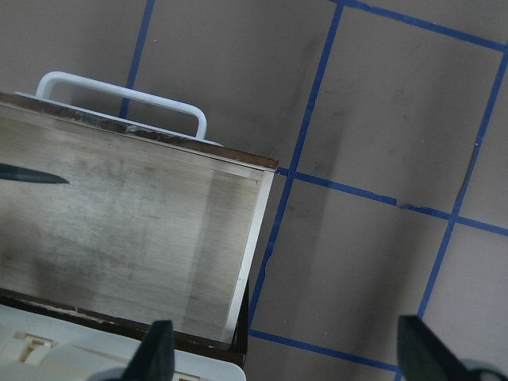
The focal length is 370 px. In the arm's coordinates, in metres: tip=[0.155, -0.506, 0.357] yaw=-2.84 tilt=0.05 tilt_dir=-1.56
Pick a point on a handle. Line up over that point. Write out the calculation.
Handle: at (51, 78)
Where the gripper would land: (262, 219)
Gap right in the picture ≈ -0.203 m
Gap up in the picture ≈ 0.162 m
Picture right, in the arm's axes = (cos(yaw), sin(yaw)) = (cos(-2.84), sin(-2.84)) = (-0.955, -0.297)
Picture up, in the arm's axes = (-sin(yaw), cos(yaw)) = (0.297, -0.955)
Move = gap right * picture right + gap up * picture up = -0.203 * (-0.955, -0.297) + 0.162 * (0.297, -0.955) = (0.242, -0.094) m
New position = tip + move = (0.155, -0.506) + (0.242, -0.094) = (0.397, -0.600) m
Length of the move = sqrt(0.242^2 + (-0.094)^2) = 0.260 m
Lined up before the move (within 0.02 m)? 0.260 >= 0.02, so no
